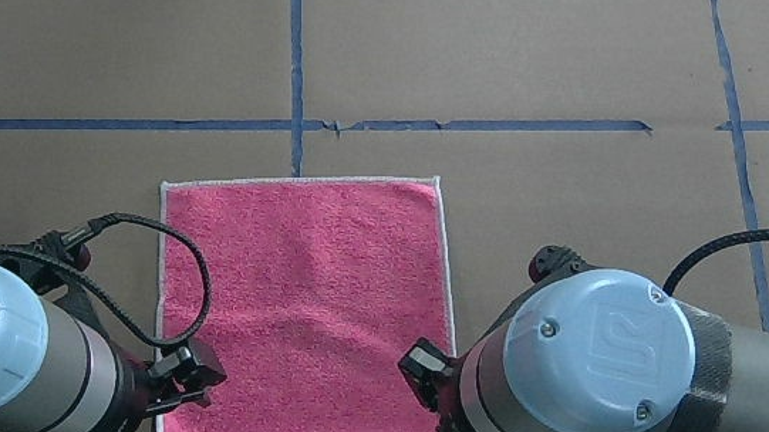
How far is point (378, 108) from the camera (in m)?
0.905
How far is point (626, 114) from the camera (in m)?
0.903
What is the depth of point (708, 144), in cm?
89.4
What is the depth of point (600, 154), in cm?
89.2
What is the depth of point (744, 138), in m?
0.895
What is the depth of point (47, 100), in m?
0.901
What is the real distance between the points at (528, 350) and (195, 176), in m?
0.481
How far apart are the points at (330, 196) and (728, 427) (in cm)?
46.3
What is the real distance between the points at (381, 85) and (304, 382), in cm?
28.8
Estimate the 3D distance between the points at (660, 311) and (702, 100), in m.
0.524
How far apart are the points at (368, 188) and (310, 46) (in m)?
0.154
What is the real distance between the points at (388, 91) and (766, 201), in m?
0.347
